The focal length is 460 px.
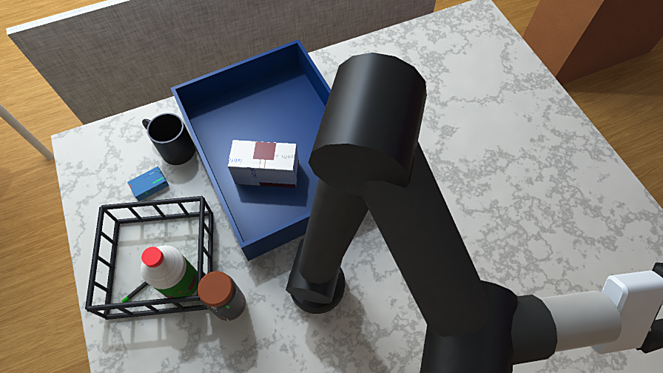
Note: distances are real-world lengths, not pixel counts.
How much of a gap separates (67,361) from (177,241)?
81.7cm

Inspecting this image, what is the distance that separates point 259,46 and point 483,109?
0.669 m

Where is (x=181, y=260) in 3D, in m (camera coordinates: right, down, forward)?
(-0.247, 0.121, 0.761)

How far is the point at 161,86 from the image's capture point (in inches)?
51.86

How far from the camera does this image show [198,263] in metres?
0.798

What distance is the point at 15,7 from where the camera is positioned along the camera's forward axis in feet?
6.827

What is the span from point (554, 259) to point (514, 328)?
0.540 m

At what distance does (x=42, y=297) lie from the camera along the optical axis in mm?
1484

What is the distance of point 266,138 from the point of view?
3.293ft

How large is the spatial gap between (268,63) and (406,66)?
742 mm

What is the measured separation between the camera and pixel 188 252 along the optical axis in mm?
890

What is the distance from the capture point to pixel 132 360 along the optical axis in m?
0.801

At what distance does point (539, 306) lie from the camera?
42.4cm

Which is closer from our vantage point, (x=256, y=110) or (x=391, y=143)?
(x=391, y=143)

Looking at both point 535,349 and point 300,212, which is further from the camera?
point 300,212

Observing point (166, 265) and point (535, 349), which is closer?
point (535, 349)

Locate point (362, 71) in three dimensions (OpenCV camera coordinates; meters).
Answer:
(0.023, -0.087, 0.348)
